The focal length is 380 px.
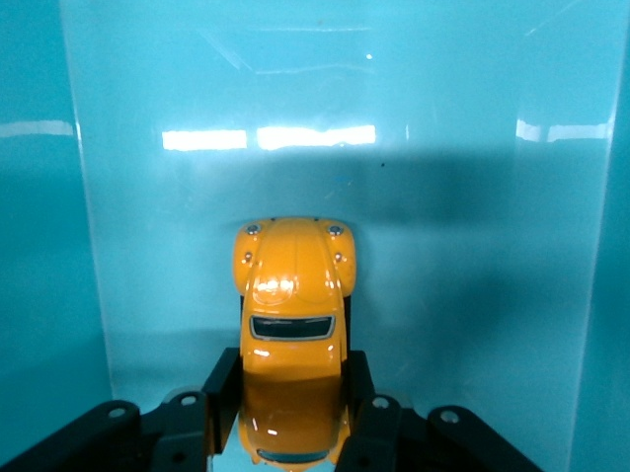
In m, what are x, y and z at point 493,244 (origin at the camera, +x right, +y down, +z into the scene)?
(0.076, 0.004, 0.162)

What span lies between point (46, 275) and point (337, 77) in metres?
0.141

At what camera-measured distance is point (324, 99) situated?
15.7 centimetres

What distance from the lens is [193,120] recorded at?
0.162 metres

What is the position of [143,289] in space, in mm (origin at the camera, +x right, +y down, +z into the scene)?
(-80, 25, 179)

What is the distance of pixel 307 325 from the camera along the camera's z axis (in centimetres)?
13.3

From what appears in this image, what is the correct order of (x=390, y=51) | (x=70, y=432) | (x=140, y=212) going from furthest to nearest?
(x=140, y=212)
(x=390, y=51)
(x=70, y=432)

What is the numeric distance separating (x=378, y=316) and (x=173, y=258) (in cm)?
9.7

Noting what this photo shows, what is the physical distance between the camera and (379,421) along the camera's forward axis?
10.6 cm

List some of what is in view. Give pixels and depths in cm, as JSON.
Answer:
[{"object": "bin wall", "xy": [335, 97], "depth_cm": 15.6}, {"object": "yellow beetle car", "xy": [293, 325], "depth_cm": 13.3}]

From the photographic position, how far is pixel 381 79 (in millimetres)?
154

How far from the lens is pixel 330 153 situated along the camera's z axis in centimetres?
16.1

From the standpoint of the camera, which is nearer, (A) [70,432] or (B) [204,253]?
(A) [70,432]

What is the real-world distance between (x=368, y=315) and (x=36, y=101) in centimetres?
16.0

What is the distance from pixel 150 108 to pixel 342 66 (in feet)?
0.270

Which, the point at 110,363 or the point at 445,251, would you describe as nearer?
the point at 445,251

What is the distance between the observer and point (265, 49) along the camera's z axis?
155 millimetres

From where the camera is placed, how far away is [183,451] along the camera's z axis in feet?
0.288
